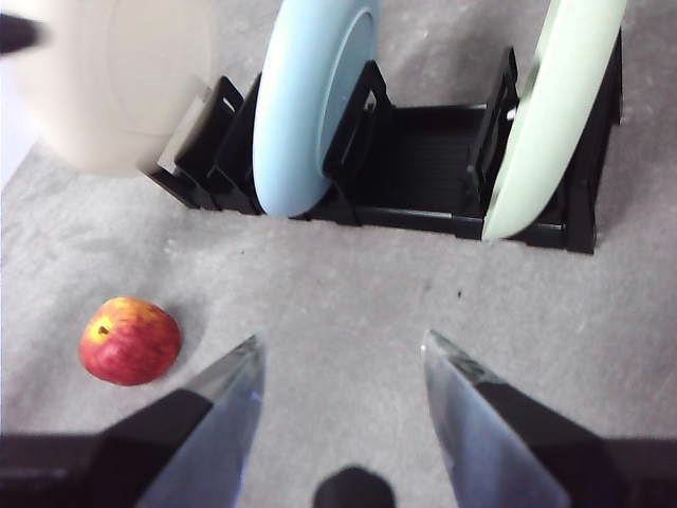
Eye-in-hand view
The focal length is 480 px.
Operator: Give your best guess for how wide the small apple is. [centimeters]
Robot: 7.9cm.
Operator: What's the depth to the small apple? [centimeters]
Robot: 38.2cm.
